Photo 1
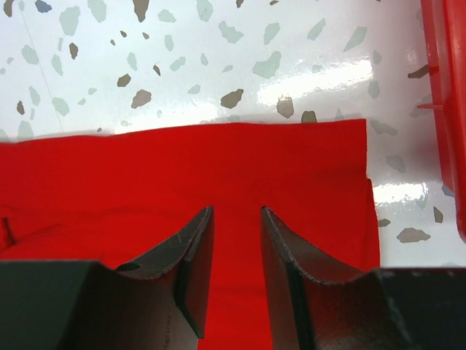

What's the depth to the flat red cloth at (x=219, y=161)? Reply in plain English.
I'd say 22.2 centimeters.
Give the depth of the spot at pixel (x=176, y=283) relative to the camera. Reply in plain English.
Approximately 6.4 centimeters.
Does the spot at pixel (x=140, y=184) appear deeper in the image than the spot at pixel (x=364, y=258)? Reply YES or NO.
YES
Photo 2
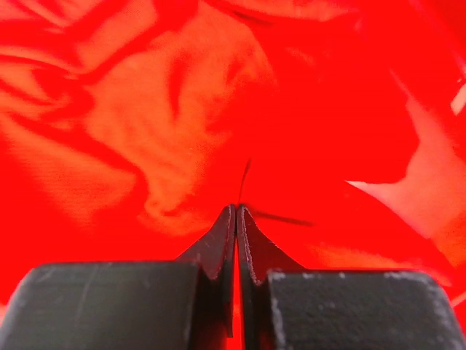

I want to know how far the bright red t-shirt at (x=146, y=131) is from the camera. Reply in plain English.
Somewhere near 16.9 centimeters.
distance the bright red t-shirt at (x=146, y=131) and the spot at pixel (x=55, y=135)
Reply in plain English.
Looks like 5.3 centimeters.
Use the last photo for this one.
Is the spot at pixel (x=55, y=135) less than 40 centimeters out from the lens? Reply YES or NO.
YES
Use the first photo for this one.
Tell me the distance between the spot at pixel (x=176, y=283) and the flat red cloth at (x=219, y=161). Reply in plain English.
That's roughly 16.3 centimeters.
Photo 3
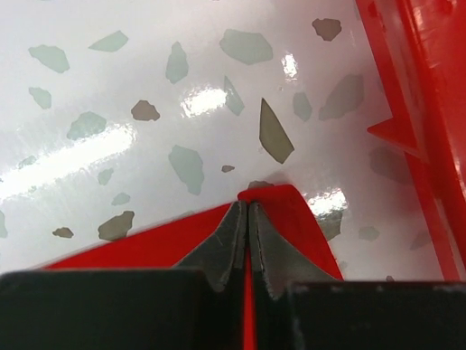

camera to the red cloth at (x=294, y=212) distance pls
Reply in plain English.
Roughly 15.1 centimeters from the viewpoint.
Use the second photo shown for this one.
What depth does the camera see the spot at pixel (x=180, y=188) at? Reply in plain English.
Depth: 17.1 centimeters.
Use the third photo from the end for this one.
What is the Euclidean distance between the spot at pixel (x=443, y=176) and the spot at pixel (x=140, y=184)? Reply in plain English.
Close to 22.6 centimeters.
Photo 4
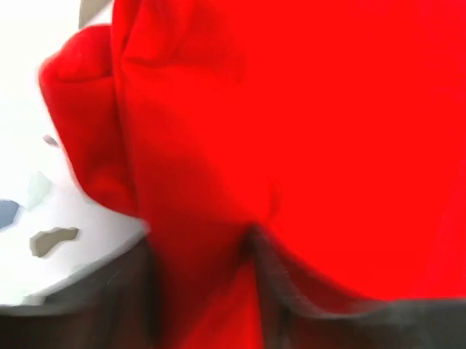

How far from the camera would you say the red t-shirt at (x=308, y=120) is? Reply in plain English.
Maybe 14.6 centimeters.
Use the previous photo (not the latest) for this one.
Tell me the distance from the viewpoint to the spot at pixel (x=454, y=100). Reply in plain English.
About 6.3 centimeters from the camera.
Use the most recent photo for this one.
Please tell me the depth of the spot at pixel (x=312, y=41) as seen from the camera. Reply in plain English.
That's 13.9 centimeters.
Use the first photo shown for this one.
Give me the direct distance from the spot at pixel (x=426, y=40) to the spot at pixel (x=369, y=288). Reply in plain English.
20.0 centimeters or so.
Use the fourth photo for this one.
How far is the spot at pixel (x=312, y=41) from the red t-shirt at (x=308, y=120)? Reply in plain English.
Around 3.2 centimeters, point to point.
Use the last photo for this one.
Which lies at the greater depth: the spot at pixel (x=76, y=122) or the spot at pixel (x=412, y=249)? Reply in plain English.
It would be the spot at pixel (x=412, y=249).
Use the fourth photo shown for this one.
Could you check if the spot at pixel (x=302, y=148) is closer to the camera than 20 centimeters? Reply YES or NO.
YES
